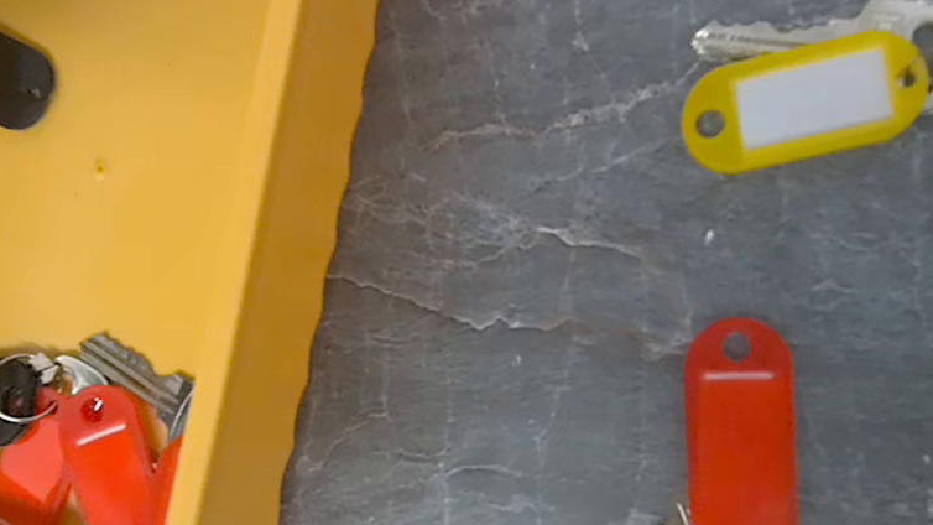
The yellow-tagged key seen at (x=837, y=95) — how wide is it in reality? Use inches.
The yellow-tagged key seen at (x=837, y=95) is approximately 1 inch in width.
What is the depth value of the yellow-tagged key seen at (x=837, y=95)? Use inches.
In camera coordinates, the yellow-tagged key seen at (x=837, y=95) has a depth of 7 inches.
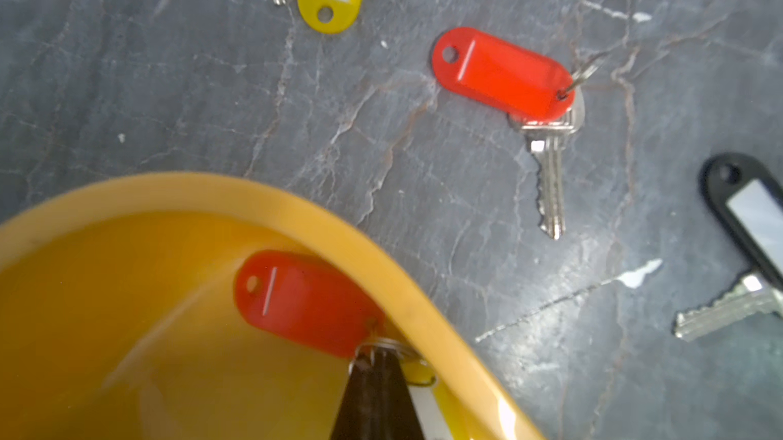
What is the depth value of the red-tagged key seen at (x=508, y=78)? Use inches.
In camera coordinates, the red-tagged key seen at (x=508, y=78) has a depth of 5 inches.
